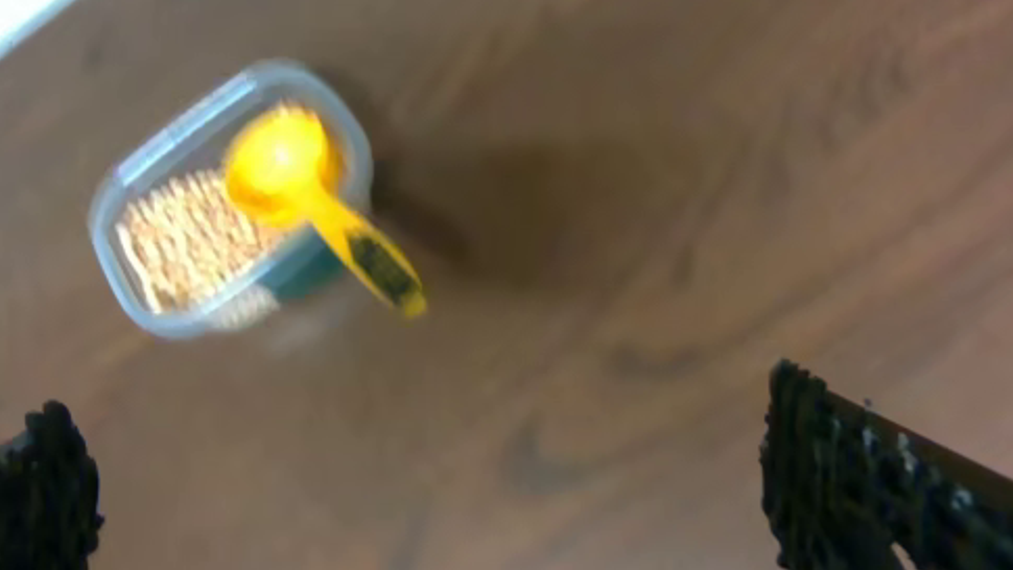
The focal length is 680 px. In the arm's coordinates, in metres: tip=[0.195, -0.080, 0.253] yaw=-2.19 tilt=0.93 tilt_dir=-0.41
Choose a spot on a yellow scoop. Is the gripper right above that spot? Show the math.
Yellow scoop: at (285, 163)
Where the gripper would land: (553, 535)
Offset right in the image ≈ -0.128 m
Offset up in the image ≈ 0.187 m
Image right, in the arm's axes = (cos(yaw), sin(yaw)) = (cos(-2.19), sin(-2.19)) = (-0.580, -0.814)
Image up, in the arm's axes = (-sin(yaw), cos(yaw)) = (0.814, -0.580)
Move = offset right × image right + offset up × image up = -0.128 × (-0.580, -0.814) + 0.187 × (0.814, -0.580) = (0.226, -0.004) m
New position = tip + move = (0.195, -0.080) + (0.226, -0.004) = (0.421, -0.084) m
Distance to move = √(0.226² + (-0.004)²) = 0.226 m
Lined up (within 0.02 m)? 0.226 ≥ 0.02, so no
